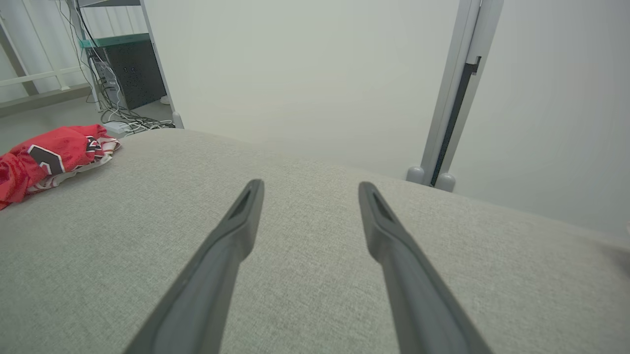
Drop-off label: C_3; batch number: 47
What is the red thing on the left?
It looks like a crumpled piece of fabric, probably a garment, with black and white markings.

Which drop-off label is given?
The drop-off label is C_3.

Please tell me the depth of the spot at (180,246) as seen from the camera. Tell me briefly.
Its depth is about 0.228 m.

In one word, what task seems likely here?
Folding

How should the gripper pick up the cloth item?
Pinch a raised fold of the fabric gently and lift it slowly so it doesn't snag.

